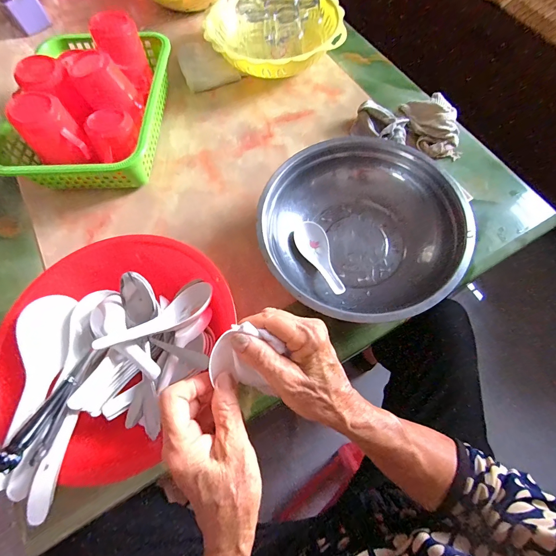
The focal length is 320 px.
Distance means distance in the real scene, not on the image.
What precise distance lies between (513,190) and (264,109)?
0.431 m

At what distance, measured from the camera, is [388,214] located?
1.517 feet

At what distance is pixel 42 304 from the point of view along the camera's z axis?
377 millimetres

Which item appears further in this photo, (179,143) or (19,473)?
(179,143)

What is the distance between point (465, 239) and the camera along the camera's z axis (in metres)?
0.372

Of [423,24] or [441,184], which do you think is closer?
[441,184]

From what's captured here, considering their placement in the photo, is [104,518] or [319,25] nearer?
[104,518]

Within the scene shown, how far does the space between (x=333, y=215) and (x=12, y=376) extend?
42.1 centimetres

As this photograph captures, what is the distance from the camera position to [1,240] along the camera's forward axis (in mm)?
510

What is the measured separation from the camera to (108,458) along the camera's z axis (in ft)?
1.098

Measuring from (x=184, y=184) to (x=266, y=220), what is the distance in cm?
19.0

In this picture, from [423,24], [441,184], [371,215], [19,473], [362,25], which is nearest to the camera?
[19,473]

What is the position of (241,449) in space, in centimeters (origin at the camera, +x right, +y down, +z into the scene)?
(-2.5, 12.3, 23.9)

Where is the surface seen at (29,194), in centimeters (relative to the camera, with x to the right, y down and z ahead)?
(-38.9, -13.3, 53.6)

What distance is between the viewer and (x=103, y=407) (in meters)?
0.351

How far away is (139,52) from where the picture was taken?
51.3 centimetres

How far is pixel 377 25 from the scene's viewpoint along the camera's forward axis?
1108 mm

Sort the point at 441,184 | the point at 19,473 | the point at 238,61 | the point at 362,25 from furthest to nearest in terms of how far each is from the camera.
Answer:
the point at 362,25
the point at 238,61
the point at 441,184
the point at 19,473

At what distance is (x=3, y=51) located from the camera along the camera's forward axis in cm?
71.3

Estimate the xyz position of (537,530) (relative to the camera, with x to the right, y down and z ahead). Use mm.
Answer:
(190, 184, 227)

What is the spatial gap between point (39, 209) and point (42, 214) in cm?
1.2

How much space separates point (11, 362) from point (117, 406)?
11.7 centimetres

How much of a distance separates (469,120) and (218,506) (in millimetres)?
1219
